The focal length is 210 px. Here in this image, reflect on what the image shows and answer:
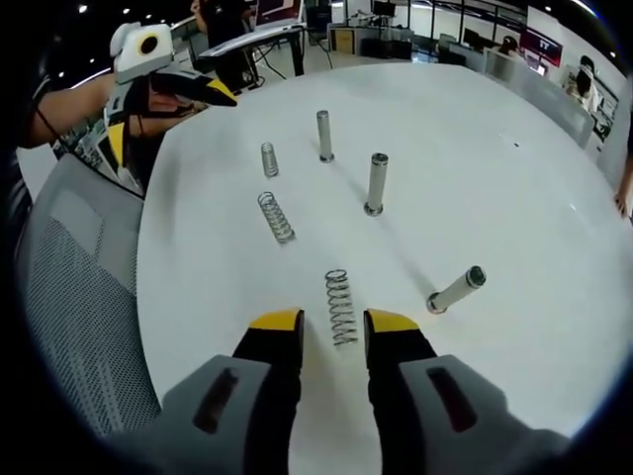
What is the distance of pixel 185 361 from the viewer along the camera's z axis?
4.35 inches

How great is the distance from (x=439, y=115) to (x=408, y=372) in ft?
1.415

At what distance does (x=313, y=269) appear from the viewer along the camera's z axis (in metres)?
0.157

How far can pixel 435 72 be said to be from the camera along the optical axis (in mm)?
528

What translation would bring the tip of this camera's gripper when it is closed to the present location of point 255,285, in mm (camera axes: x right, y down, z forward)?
(-58, -17, 26)

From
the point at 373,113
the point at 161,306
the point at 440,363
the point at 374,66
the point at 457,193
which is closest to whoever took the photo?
the point at 440,363

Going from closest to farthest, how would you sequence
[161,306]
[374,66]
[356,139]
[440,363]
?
[440,363]
[161,306]
[356,139]
[374,66]

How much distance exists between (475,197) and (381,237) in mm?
132

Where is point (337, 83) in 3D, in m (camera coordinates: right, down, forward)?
(0.030, -0.361, 0.436)

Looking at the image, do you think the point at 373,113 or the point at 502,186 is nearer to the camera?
the point at 502,186

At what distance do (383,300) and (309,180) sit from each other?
0.142 m

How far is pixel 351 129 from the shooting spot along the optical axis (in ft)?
0.939

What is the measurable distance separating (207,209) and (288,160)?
0.369 feet

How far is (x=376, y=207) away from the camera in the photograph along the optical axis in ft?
0.611

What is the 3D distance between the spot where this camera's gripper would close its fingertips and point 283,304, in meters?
0.038

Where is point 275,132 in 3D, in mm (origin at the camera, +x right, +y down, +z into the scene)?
(-78, -148, 296)

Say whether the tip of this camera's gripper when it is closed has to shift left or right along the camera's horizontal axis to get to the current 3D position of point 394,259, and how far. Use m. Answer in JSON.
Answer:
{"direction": "right", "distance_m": 0.049}

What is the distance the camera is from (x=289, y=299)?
143 mm

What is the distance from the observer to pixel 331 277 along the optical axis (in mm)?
152

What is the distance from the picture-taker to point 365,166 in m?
0.228

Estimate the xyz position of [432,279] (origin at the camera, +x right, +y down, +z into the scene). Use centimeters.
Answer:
(8.2, 4.0, 14.3)

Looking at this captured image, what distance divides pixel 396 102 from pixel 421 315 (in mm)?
397

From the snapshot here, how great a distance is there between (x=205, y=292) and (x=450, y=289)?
182 mm

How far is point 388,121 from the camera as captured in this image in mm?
301

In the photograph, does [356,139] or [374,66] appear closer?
[356,139]

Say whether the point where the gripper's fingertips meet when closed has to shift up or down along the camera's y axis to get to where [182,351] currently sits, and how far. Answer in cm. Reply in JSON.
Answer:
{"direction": "down", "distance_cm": 3.7}

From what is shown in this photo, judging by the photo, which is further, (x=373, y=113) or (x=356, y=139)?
(x=373, y=113)
